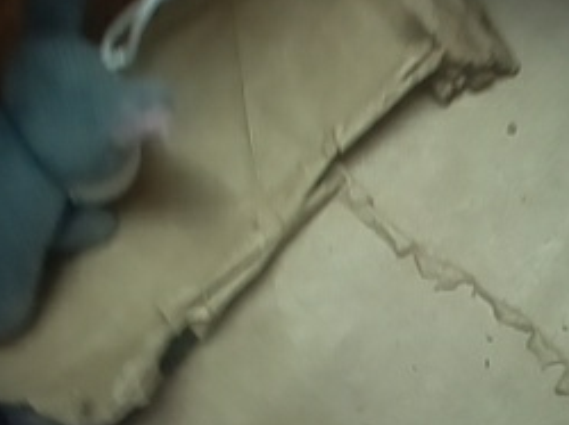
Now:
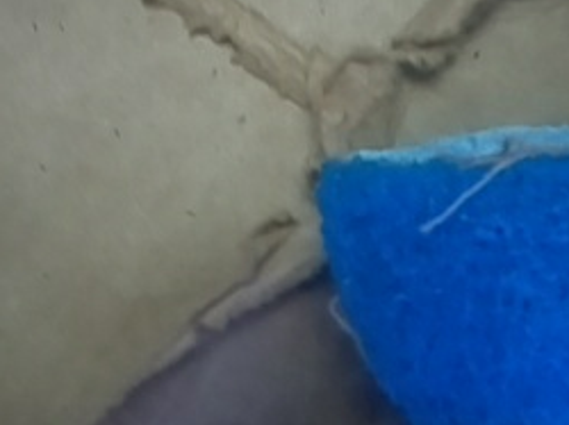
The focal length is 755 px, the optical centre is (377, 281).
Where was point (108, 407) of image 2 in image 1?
out of view
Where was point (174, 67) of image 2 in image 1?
out of view
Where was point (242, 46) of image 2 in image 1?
out of view
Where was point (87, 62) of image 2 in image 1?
[529, 420]
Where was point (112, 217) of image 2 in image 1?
out of view
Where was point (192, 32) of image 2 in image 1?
out of view
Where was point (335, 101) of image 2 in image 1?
out of view
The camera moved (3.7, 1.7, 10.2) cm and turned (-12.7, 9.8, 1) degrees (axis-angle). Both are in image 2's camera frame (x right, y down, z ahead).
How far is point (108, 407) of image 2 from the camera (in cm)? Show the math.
In image 1: out of view, so can't triangulate
Depth by eye ≈ 8.7 cm
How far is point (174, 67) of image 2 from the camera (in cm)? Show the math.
In image 1: out of view, so can't triangulate
Depth by eye ≈ 8.3 cm
